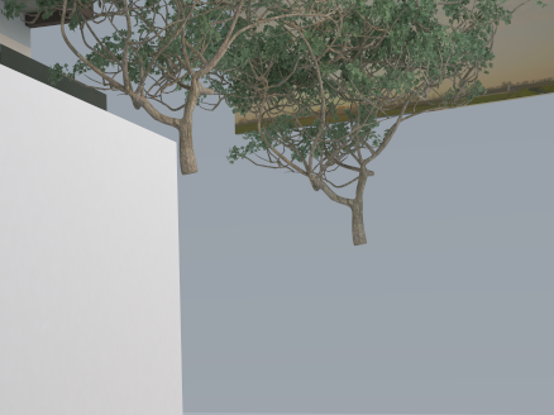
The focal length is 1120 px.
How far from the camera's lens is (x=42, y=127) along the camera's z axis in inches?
271

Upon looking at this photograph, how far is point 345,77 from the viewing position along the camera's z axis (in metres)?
18.4

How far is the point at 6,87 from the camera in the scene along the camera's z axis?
6448 mm

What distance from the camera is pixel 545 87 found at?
21438 millimetres

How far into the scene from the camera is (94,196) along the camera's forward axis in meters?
7.62

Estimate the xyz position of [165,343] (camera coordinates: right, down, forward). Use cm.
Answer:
(-89, 109, 887)

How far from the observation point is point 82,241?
24.2 feet

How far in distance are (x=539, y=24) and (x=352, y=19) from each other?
5.77 metres

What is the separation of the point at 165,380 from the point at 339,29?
7.97m

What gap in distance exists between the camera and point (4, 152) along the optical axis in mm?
6361

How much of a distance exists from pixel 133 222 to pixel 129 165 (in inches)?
16.7

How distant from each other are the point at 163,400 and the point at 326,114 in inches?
453

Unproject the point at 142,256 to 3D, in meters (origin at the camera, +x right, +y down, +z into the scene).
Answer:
(-1.02, 0.37, 8.48)

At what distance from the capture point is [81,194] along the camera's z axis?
24.3 feet

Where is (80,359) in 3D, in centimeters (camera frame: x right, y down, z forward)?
(-129, 100, 722)

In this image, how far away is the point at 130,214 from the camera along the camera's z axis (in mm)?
8288
